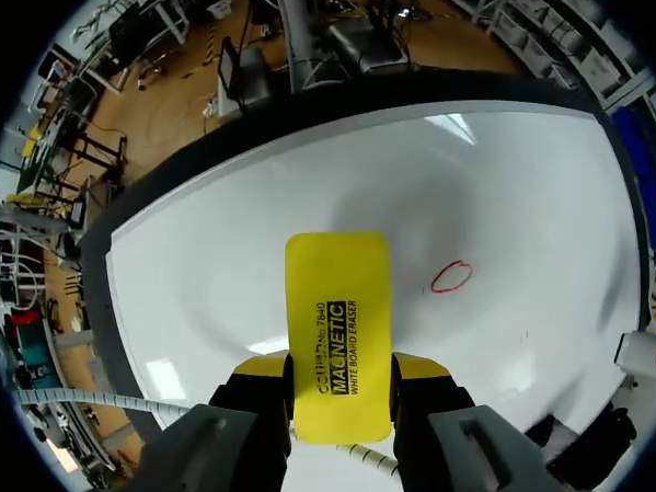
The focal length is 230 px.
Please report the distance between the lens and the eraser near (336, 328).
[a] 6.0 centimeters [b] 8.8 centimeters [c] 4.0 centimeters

[b]

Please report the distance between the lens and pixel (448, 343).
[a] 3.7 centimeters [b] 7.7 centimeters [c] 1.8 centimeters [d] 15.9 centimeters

[d]

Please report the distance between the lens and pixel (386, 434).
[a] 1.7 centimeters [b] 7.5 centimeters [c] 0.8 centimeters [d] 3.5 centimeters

[b]

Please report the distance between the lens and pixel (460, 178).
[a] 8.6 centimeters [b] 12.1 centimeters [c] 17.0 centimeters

[c]

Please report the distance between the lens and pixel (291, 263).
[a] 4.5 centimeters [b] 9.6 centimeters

[b]

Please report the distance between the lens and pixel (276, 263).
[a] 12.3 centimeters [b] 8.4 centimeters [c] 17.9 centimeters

[c]

